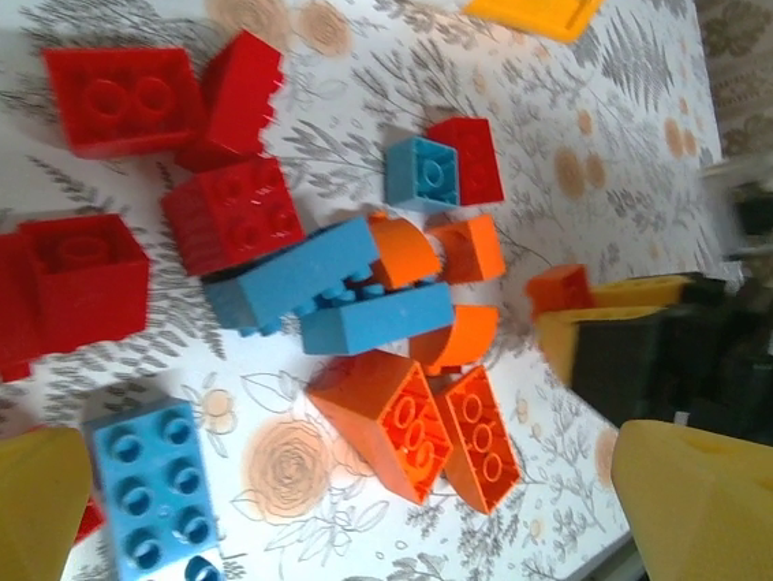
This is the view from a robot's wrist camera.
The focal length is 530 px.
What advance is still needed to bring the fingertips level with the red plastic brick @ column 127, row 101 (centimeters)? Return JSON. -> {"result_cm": 11.2}
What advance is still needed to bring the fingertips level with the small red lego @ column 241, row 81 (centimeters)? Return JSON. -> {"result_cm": 13.0}
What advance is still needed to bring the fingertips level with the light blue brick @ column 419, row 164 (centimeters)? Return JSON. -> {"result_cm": 18.5}
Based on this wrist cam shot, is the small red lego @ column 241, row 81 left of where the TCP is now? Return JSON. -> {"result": true}
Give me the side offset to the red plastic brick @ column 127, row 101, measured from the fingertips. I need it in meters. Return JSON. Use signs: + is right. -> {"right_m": -0.073}
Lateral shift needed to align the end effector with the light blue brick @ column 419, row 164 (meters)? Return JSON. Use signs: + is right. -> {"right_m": 0.036}
